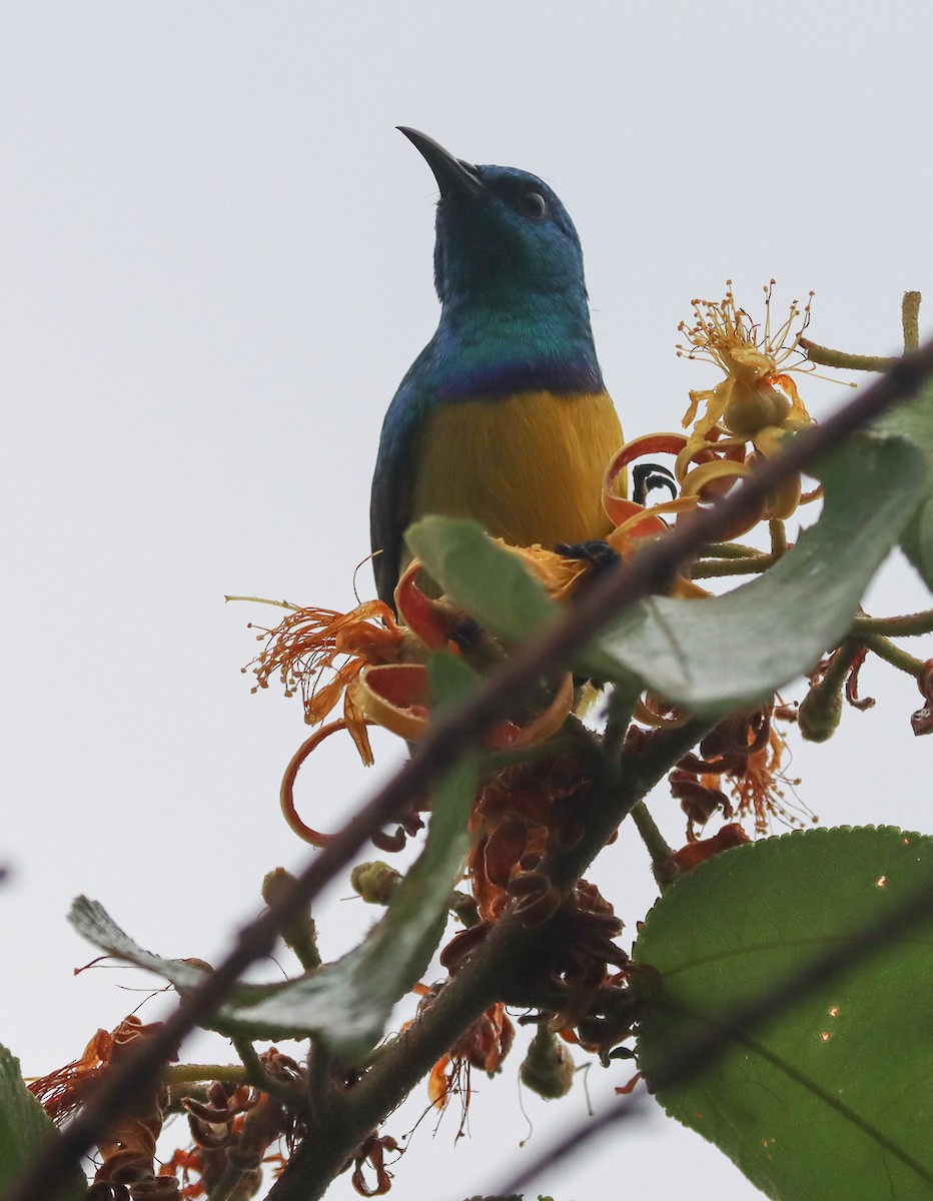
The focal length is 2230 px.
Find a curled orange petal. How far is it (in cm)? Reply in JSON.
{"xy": [290, 780], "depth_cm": 35.2}
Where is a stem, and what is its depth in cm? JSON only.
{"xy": [846, 358], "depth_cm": 33.7}
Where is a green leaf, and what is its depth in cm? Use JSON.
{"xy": [717, 626], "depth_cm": 28.1}
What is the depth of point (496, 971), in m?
0.33
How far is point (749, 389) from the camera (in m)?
0.36
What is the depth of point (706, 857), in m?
0.35
